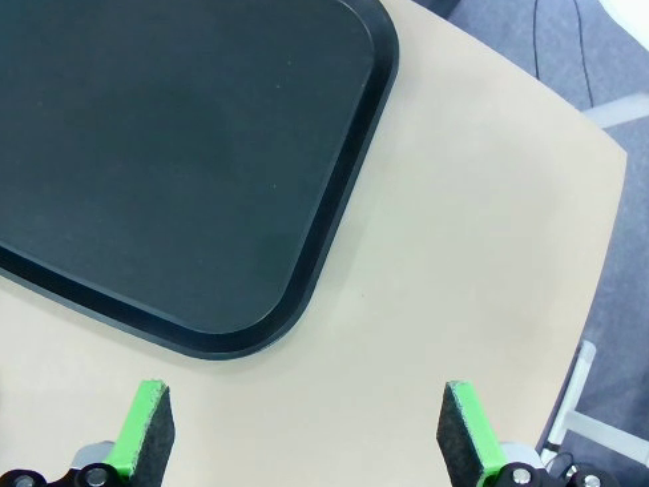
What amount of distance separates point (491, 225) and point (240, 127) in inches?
7.53

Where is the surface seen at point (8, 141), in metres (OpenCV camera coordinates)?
(-0.203, -0.066, 0.258)

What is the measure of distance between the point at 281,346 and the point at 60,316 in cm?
14.3

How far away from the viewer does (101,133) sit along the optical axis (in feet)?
0.90

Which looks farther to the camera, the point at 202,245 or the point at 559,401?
the point at 559,401

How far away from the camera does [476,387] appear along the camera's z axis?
1.102 ft

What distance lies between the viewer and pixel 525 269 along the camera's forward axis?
34.7 cm

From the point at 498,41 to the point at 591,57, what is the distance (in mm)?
409

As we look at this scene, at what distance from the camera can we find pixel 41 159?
0.26 m

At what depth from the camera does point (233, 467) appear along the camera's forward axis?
29.2 centimetres

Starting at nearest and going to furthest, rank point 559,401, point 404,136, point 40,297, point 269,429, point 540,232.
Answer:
point 40,297
point 269,429
point 404,136
point 540,232
point 559,401

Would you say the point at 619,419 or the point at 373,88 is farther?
the point at 619,419

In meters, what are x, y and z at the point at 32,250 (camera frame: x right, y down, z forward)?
(-0.182, 0.004, 0.262)

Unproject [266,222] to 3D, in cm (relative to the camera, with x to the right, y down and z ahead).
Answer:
(-3.6, -1.3, 29.7)

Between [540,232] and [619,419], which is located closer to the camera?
[540,232]

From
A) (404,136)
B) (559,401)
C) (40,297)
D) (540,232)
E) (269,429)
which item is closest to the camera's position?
(40,297)

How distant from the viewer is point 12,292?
261mm

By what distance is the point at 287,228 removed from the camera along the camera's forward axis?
0.30 meters

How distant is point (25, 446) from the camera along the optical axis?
0.26 m

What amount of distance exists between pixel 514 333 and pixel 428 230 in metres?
0.11

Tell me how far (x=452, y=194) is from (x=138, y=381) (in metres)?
0.25

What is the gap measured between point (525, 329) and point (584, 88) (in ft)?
4.63

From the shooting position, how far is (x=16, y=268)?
254 mm
